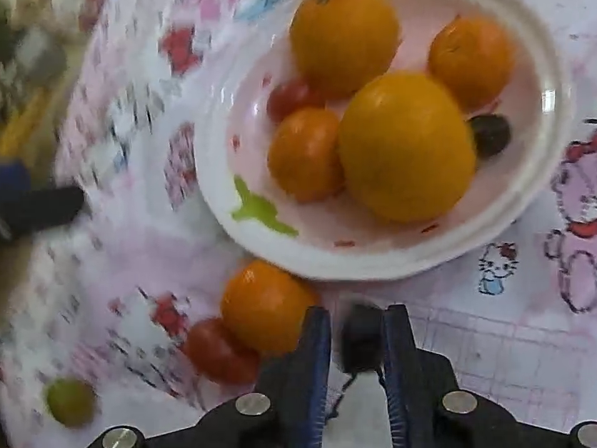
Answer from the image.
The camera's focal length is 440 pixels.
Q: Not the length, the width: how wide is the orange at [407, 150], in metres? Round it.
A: 0.06
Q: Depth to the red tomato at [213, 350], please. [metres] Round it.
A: 0.18
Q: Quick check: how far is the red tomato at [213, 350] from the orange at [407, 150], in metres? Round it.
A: 0.12
